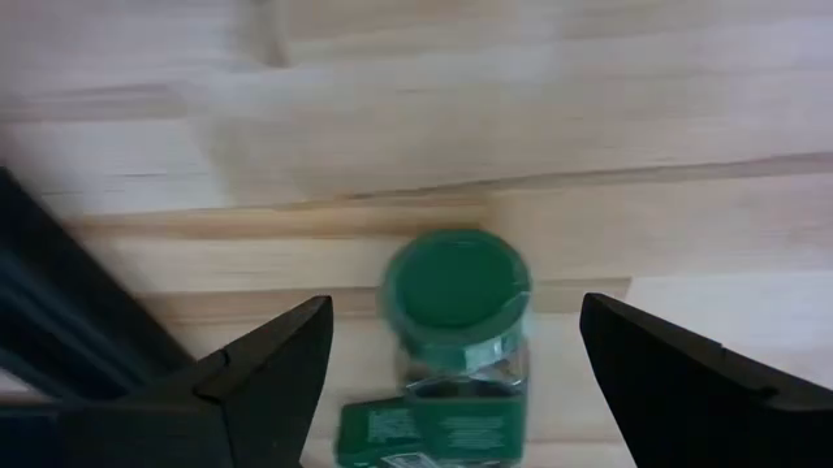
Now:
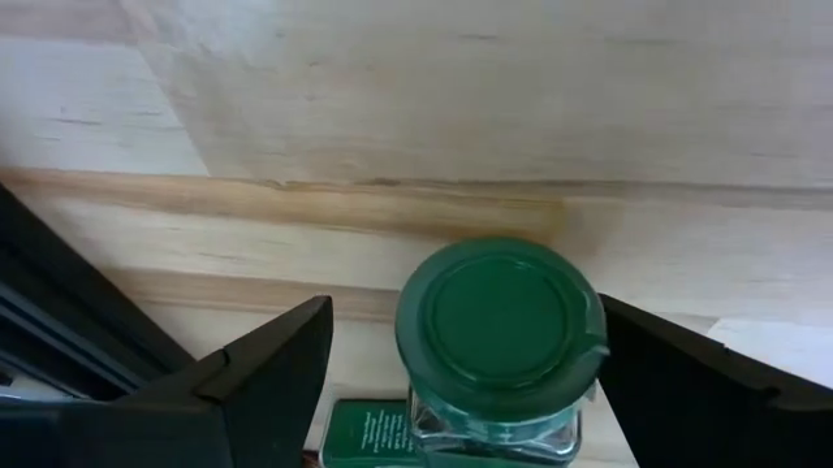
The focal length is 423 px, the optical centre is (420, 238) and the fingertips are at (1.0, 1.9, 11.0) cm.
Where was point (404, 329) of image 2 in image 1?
[387, 301]
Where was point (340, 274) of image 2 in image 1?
[330, 277]
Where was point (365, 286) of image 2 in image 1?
[350, 285]
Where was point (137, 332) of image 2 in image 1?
[165, 353]
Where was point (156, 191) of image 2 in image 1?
[188, 223]
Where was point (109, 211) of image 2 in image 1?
[150, 244]
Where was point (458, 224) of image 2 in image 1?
[418, 222]
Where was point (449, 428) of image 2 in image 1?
[428, 372]
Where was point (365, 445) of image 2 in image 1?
[371, 438]
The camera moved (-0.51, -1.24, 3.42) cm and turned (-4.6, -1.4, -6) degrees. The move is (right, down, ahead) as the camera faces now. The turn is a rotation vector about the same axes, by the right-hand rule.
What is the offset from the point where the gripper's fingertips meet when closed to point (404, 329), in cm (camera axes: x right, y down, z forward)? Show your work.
Same point in image 1: (387, 301)
Lens distortion: small
With the camera's turn undone = (387, 301) rotated by (4.6, 1.4, 6) degrees = (393, 263)
Parallax in y = 263 - 329 = -66 px
Pixels from centre = 263 - 238 = 25 px
Depth = (focal length * move down - pixels from centre * move ahead) / parallax = (423 * (-1.24) - 25 * 3.42) / (-66) = (-524.52 - 85.5) / (-66) = -610.02 / (-66) = 9.2 cm
Right of the camera = (x - centre x) * depth / focal length = (404 - 420) * 9.2 / 423 = -0.3 cm
Down from the camera = (y - centre y) * depth / focal length = (329 - 238) * 9.2 / 423 = 2.0 cm
Offset = (right, down, depth) - fingertips = (-0.3, 2.0, 9.2) - (1.0, 1.9, 11.0) = (-1.3, 0.1, -1.8) cm
Between the fingers? yes
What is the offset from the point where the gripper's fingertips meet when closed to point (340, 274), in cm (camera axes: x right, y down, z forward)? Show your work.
Same point in image 1: (330, 277)
Lens distortion: small
With the camera's turn undone = (330, 277) rotated by (4.6, 1.4, 6) degrees = (339, 234)
Parallax in y = 234 - 274 = -40 px
Pixels from centre = 234 - 238 = -4 px
Depth = (focal length * move down - pixels from centre * move ahead) / parallax = (423 * (-1.24) - (-4) * 3.42) / (-40) = (-524.52 - (-13.68)) / (-40) = -510.84 / (-40) = 12.8 cm
Right of the camera = (x - centre x) * depth / focal length = (340 - 420) * 12.8 / 423 = -2.4 cm
Down from the camera = (y - centre y) * depth / focal length = (274 - 238) * 12.8 / 423 = 1.1 cm
Offset = (right, down, depth) - fingertips = (-2.4, 1.1, 12.8) - (1.0, 1.9, 11.0) = (-3.4, -0.8, 1.8) cm
Between the fingers? no
